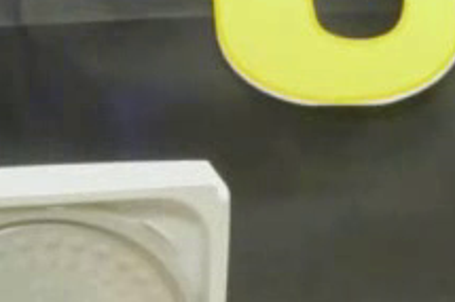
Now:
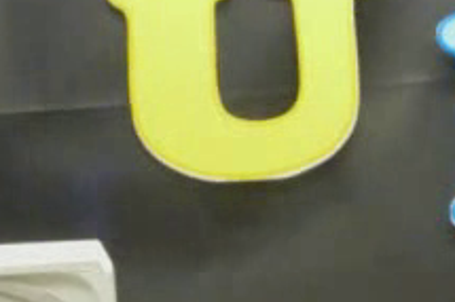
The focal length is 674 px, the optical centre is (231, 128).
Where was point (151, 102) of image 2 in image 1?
[238, 14]
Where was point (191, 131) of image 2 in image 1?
[282, 48]
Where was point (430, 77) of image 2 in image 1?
out of view
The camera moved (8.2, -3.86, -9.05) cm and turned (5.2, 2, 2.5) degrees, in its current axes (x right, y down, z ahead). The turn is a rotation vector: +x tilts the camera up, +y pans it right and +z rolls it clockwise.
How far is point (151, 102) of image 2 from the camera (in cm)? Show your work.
Match in image 1: (238, 14)
Lens distortion: too large to triangulate
Depth by eye ≈ 92.0 cm
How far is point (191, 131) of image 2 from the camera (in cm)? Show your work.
Match in image 1: (282, 48)
Lens distortion: too large to triangulate
Depth by eye ≈ 91.1 cm
